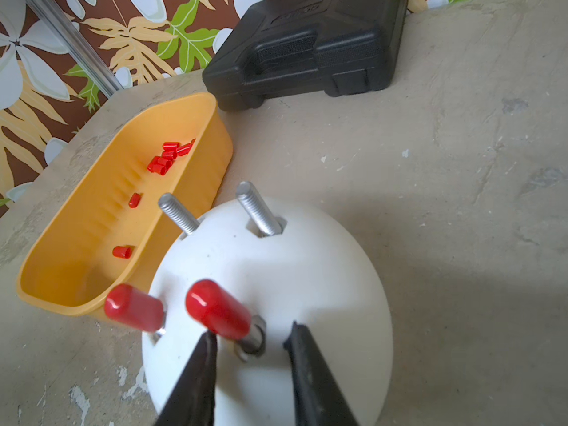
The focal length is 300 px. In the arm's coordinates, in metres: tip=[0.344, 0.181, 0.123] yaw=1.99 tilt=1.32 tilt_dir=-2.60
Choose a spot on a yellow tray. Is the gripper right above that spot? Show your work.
Yellow tray: pixel (71, 272)
Where the gripper would land: (253, 346)
Gap right in the picture ≈ -0.257 m
Gap up in the picture ≈ 0.134 m
Picture right, in the arm's axes = (cos(yaw), sin(yaw)) = (cos(1.99), sin(1.99)) = (-0.407, 0.913)
Picture up, in the arm's axes = (-sin(yaw), cos(yaw)) = (-0.913, -0.407)
Move = gap right × picture right + gap up × picture up = -0.257 × (-0.407, 0.913) + 0.134 × (-0.913, -0.407) = (-0.018, -0.289) m
Goal = tip + move = (0.344, 0.181) + (-0.018, -0.289) = (0.326, -0.108) m
Length of the move = √((-0.018)² + (-0.289)²) = 0.290 m
Lined up (within 0.02 m)? 0.290 ≥ 0.02, so no
